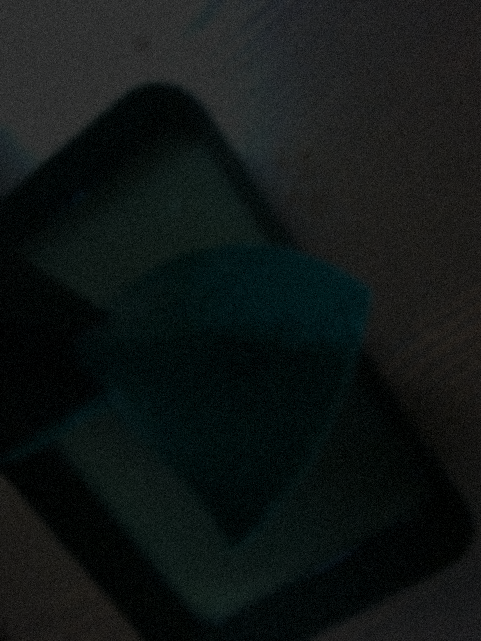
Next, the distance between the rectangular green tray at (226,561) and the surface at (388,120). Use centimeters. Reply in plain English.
~26.4 centimeters
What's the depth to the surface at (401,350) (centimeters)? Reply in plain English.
Depth: 23.6 centimeters.
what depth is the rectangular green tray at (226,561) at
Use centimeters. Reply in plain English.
It's 25.8 centimeters away.
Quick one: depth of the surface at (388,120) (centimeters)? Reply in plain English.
Somewhere near 22.1 centimeters.
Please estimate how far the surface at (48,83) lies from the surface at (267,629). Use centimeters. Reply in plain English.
Close to 32.3 centimeters.
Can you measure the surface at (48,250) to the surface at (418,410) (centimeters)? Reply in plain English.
I'd say 22.3 centimeters.
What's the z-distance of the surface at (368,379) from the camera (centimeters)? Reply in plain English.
Depth: 22.4 centimeters.
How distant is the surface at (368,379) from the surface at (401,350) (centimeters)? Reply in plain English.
About 2.9 centimeters apart.
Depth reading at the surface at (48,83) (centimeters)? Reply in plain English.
Roughly 22.8 centimeters from the viewpoint.
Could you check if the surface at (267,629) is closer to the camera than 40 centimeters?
yes
